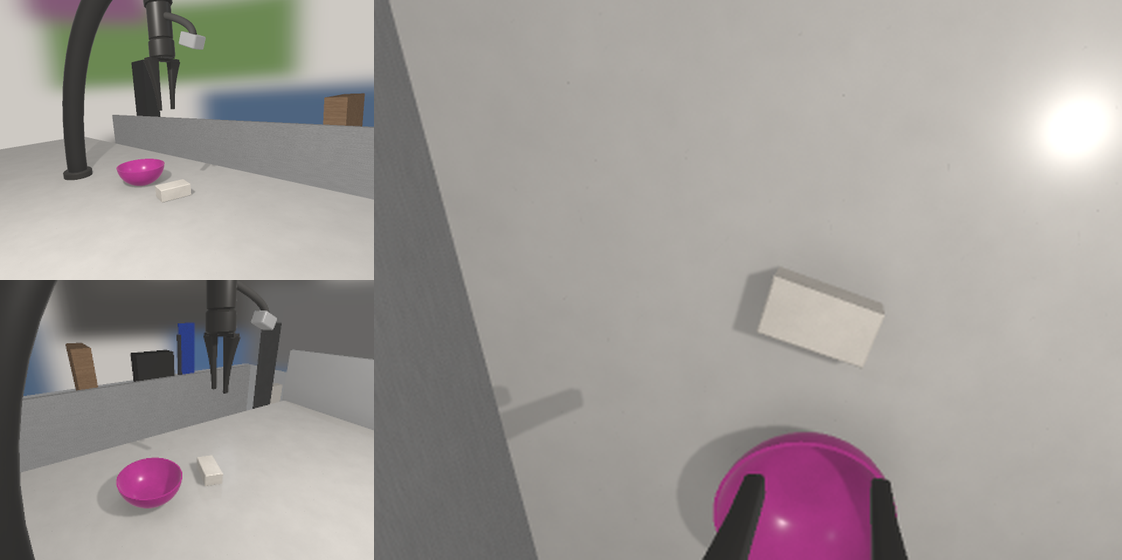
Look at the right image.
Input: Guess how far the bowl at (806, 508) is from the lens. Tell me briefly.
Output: Estimated at 38.4cm.
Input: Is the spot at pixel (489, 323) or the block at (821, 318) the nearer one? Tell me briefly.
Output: The block at (821, 318), I think.
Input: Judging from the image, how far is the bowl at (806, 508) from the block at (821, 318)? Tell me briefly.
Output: Just about 18.6cm.
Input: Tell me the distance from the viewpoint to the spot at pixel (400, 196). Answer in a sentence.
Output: Its depth is about 67.7cm.
